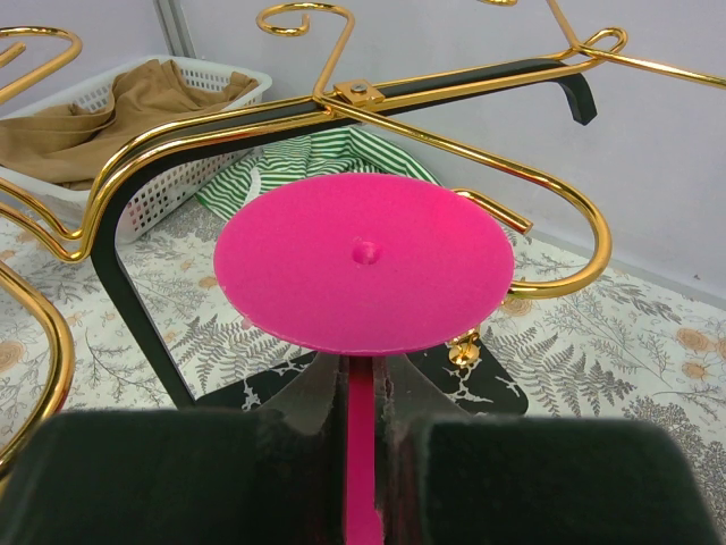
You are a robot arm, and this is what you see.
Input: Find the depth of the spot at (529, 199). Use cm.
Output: 55.9 centimetres
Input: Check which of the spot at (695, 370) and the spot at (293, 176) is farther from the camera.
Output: the spot at (293, 176)
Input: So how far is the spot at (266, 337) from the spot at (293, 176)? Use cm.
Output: 25.5 centimetres
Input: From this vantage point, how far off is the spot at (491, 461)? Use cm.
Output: 3.2 centimetres
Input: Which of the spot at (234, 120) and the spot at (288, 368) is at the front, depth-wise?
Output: the spot at (234, 120)
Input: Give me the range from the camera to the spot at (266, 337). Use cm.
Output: 44.9 centimetres
